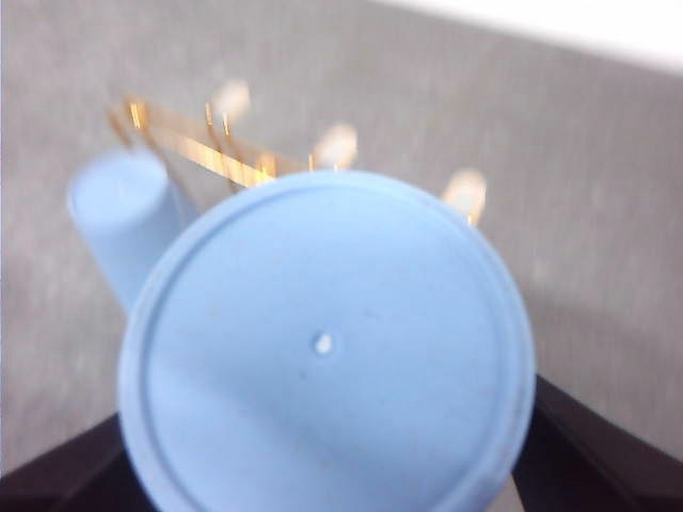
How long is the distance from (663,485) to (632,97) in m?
0.503

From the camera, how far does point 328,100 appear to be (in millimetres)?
521

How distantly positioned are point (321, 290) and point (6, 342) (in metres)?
0.429

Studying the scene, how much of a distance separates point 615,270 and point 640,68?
0.248m

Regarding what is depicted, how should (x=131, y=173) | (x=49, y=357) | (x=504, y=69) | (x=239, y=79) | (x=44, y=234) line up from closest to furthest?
(x=131, y=173) < (x=49, y=357) < (x=44, y=234) < (x=504, y=69) < (x=239, y=79)

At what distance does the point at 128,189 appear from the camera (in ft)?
0.902

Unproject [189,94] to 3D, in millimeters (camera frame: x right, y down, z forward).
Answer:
(-183, -182, 550)

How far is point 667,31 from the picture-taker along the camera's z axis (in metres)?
0.471

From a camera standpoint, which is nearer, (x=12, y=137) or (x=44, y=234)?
(x=44, y=234)

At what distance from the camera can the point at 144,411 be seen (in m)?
0.075

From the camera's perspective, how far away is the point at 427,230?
86 millimetres

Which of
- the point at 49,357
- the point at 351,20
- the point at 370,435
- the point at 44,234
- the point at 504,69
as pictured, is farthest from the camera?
the point at 351,20

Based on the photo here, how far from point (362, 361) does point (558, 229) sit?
14.55 inches

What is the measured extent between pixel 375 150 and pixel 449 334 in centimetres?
41.3

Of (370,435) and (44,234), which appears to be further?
(44,234)

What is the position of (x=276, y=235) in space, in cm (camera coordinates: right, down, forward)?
(-1.3, -0.3, 8.6)

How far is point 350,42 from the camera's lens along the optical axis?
1.869 feet

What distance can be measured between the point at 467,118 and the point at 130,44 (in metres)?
0.435

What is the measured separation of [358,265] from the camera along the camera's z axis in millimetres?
83

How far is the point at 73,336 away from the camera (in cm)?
39.7

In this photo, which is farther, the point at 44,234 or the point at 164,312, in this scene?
the point at 44,234

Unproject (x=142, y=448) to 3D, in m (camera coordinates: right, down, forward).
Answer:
(-0.031, 0.029, 0.072)

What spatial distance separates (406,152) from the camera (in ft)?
1.542
